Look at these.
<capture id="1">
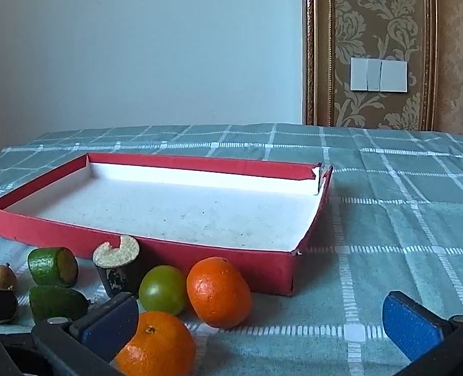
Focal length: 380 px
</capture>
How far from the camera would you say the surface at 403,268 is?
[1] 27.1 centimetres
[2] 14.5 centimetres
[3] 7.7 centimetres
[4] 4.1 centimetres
1

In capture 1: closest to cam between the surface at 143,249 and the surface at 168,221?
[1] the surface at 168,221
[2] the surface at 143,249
2

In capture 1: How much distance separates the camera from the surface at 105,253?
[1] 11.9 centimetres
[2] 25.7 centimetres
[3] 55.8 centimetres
2

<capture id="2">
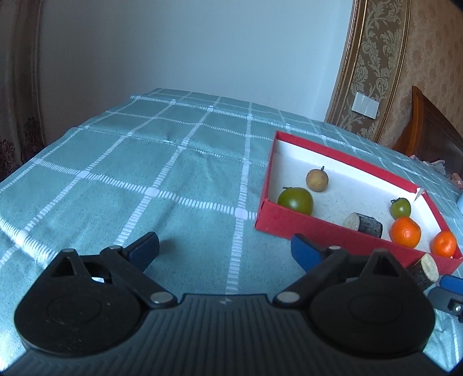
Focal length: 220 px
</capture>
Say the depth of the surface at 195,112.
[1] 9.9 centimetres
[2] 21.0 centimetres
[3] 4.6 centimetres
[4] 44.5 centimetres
4

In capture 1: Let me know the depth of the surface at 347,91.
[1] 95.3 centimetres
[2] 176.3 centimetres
1

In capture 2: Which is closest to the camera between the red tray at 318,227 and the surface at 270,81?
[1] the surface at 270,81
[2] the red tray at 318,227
2

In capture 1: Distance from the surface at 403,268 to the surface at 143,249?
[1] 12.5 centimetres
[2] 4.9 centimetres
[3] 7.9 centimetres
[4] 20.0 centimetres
4

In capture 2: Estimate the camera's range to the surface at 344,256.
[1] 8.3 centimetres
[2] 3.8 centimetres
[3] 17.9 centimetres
1

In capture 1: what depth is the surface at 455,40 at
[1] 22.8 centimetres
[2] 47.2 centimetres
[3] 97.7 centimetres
3

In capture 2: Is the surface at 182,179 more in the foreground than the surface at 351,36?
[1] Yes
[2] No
1

